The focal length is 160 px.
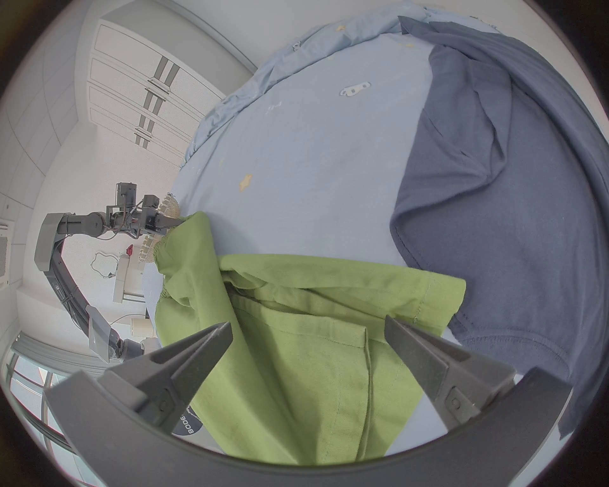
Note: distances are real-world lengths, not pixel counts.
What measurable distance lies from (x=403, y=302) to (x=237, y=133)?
0.55m

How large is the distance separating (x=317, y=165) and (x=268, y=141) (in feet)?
0.53

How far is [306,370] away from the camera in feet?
0.35

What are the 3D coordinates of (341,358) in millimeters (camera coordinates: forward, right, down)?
(96, 25, 77)

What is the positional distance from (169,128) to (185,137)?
7.86 inches

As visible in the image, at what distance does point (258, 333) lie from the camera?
13.4cm

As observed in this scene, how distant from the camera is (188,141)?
54.67 inches

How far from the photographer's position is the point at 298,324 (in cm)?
11.4

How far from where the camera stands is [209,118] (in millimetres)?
679

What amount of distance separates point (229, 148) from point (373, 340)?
518 millimetres

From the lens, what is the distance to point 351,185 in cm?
14.7

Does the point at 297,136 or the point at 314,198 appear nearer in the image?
the point at 314,198

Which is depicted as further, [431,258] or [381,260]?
[381,260]

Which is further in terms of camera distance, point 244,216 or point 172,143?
point 172,143

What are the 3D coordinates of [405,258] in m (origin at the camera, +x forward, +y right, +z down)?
(0.101, 0.070, 0.010)

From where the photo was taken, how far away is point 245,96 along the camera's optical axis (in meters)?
0.50

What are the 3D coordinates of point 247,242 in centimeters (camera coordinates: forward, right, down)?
(20.8, -7.3, -0.2)

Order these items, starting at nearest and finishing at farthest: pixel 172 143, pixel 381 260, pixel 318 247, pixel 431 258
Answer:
pixel 431 258 < pixel 381 260 < pixel 318 247 < pixel 172 143

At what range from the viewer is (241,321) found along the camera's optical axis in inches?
5.88

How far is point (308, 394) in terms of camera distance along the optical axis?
0.333 ft

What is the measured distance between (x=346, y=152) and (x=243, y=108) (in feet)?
2.12

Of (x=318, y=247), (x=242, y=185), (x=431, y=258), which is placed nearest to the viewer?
(x=431, y=258)

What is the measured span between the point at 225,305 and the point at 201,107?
1.68 m
